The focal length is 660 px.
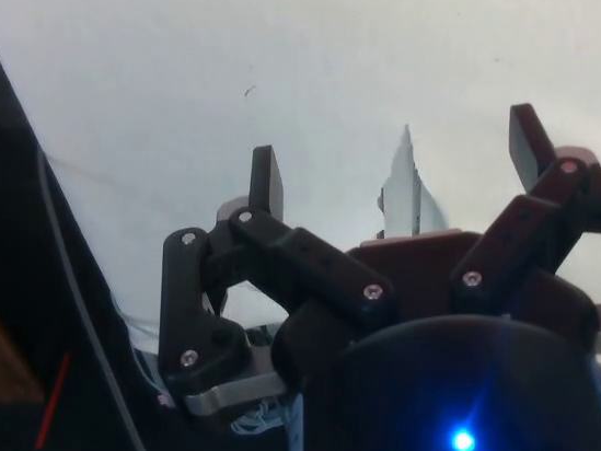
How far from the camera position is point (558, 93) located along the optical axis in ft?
2.015

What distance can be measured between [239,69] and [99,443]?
70.9 centimetres

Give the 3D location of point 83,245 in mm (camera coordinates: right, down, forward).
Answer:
(-262, 25, 811)

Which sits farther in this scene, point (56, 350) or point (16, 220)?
point (16, 220)

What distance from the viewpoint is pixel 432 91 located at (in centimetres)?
61.8

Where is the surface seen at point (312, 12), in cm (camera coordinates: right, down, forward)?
(1.0, -18.1, 57.0)

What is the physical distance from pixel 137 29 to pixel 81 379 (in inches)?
29.02

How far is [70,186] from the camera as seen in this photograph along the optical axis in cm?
72.8

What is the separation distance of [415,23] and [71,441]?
848 millimetres

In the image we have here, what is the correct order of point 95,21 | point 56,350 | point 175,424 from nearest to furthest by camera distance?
point 95,21, point 175,424, point 56,350

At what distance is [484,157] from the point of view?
0.668 metres

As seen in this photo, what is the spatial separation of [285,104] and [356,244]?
201 mm

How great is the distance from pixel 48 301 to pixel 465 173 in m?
0.850

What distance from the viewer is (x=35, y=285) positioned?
125.1 centimetres

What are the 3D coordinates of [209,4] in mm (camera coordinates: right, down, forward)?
(-77, -187, 571)

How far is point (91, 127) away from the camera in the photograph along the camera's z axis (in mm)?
668

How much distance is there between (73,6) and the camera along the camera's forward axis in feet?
1.898

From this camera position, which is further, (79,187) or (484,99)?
(79,187)

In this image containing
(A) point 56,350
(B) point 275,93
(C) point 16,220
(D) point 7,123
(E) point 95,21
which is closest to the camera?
(E) point 95,21

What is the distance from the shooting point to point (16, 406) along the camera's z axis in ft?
3.664

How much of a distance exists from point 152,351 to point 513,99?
590mm

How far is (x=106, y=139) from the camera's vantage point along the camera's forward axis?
0.678 metres

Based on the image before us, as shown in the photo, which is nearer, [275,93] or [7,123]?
[275,93]
